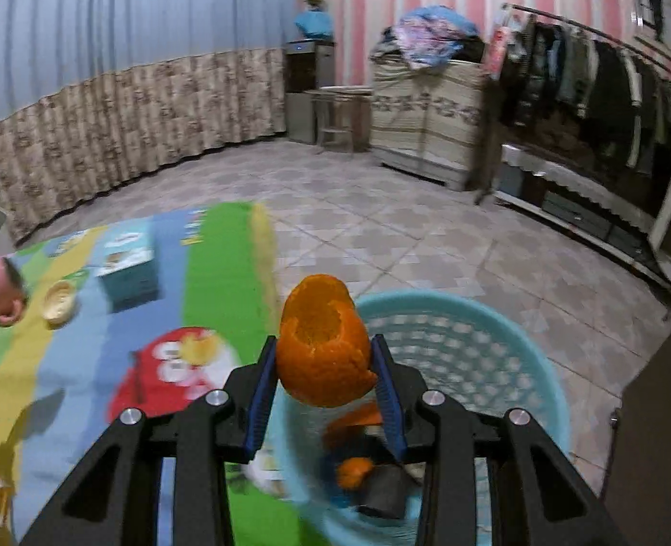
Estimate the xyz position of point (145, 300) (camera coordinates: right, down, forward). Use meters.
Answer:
(-0.216, 0.034, 0.288)

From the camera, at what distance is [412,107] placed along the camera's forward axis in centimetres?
167.8

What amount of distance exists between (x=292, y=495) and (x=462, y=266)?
118.1 centimetres

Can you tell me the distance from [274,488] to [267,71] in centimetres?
304.0

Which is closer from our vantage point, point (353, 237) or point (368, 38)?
point (353, 237)

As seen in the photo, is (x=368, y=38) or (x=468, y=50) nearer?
(x=468, y=50)

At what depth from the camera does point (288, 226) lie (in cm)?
137.8

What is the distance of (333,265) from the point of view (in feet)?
3.784

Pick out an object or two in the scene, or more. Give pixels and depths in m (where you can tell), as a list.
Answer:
- hollow orange peel [323,341]: 0.097 m
- light blue mesh basket [491,334]

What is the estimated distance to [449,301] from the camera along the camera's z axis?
285 millimetres

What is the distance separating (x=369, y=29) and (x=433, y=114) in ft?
3.878

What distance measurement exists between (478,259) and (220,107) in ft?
7.926

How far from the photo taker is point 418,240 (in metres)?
1.311

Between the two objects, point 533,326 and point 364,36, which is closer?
point 533,326

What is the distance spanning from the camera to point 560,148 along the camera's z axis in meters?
1.464

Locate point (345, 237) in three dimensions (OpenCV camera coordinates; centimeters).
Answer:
(4.6, -15.8, 131.2)

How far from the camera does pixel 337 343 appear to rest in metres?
0.094

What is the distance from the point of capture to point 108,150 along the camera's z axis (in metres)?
1.625
